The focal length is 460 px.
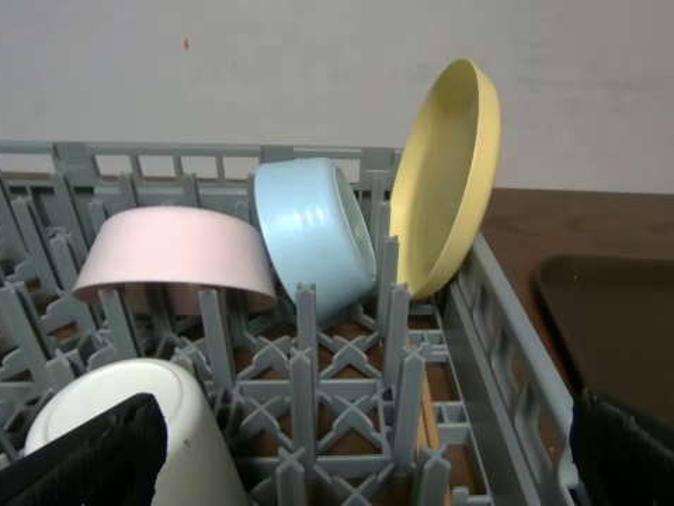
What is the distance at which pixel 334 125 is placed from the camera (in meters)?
0.583

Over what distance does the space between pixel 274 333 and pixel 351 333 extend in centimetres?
5.9

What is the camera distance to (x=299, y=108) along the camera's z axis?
0.575m

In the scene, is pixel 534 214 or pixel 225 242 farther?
pixel 534 214

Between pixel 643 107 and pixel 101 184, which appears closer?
pixel 101 184

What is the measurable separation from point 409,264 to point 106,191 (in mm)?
309

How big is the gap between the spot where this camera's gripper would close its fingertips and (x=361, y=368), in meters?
0.218

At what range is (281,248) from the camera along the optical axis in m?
0.277

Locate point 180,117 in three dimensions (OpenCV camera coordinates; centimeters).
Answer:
(-19.7, -17.1, 58.8)

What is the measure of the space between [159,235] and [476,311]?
7.46 inches

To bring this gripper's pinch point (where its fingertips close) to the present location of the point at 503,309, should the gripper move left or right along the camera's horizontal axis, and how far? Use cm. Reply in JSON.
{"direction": "right", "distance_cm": 8.2}

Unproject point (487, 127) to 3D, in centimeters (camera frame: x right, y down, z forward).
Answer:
(9.2, -7.6, 27.2)

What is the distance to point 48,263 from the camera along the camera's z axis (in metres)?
0.399

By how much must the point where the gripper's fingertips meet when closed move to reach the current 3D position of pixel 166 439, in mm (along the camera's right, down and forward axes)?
(-41, 6, 5)

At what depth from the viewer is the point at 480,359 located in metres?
0.259

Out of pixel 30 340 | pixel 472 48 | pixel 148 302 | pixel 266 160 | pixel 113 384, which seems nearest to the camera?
pixel 113 384

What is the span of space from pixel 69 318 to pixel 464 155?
32.9 cm

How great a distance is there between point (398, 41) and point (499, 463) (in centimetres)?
46.6

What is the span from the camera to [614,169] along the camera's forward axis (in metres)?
0.590

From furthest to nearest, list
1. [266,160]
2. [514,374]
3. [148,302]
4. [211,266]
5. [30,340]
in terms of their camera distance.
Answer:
[266,160] → [148,302] → [30,340] → [211,266] → [514,374]

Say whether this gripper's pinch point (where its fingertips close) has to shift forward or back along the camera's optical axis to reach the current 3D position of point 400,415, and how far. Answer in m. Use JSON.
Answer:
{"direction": "forward", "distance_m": 0.134}

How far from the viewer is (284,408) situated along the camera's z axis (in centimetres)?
28.1

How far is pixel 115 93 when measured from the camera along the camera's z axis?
577mm

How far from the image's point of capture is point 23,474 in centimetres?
6.3

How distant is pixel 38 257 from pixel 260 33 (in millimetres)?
334

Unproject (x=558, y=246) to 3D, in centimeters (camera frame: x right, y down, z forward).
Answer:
(24.0, -0.7, 48.0)

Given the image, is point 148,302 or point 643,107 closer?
point 148,302
